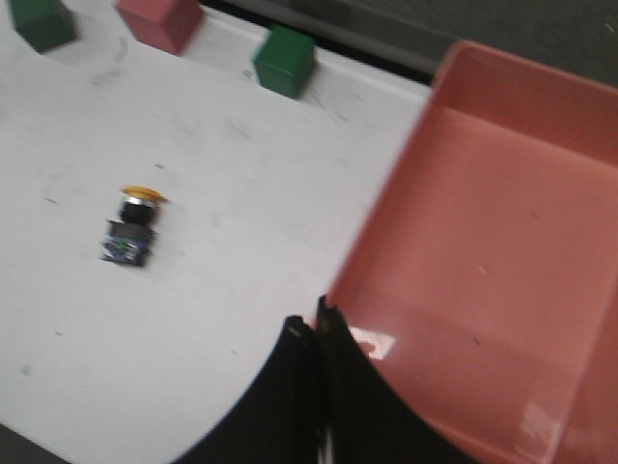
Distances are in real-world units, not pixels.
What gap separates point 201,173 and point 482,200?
0.942 feet

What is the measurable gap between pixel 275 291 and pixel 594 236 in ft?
1.001

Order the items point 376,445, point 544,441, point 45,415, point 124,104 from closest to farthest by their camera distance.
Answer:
point 376,445, point 544,441, point 45,415, point 124,104

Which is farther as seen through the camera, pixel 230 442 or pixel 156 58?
pixel 156 58

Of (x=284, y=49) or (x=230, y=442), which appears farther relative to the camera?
(x=284, y=49)

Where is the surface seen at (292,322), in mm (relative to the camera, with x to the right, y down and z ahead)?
(-3, 23, 108)

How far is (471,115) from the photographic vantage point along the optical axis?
1.598ft

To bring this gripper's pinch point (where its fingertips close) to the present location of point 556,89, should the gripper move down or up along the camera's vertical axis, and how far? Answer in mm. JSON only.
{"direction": "up", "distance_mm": 141}

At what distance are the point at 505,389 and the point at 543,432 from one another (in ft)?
0.145

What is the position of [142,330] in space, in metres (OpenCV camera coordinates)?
(-0.158, 0.105, 0.461)

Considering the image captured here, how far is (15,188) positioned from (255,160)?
25.9 centimetres

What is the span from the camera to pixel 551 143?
1.550ft

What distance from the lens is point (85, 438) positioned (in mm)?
436

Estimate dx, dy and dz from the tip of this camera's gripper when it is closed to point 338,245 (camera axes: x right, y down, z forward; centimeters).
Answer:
(2.9, -0.8, 35.2)

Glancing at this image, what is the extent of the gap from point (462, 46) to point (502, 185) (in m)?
0.144

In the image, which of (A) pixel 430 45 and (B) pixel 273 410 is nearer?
(B) pixel 273 410

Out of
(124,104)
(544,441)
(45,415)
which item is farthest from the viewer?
(124,104)

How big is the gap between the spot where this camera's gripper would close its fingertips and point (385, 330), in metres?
0.337

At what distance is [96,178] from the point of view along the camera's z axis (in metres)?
0.511

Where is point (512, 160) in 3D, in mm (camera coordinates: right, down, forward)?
(205, -59, 475)

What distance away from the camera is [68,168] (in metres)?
0.516

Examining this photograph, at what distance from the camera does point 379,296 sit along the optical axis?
1.470 ft

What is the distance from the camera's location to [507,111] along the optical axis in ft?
1.490

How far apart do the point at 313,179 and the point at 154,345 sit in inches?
8.85

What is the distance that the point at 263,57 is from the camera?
48.0 cm

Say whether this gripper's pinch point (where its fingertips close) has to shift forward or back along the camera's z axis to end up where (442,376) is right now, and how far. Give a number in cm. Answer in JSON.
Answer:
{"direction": "forward", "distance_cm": 30.7}

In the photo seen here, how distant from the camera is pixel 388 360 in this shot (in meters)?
0.431
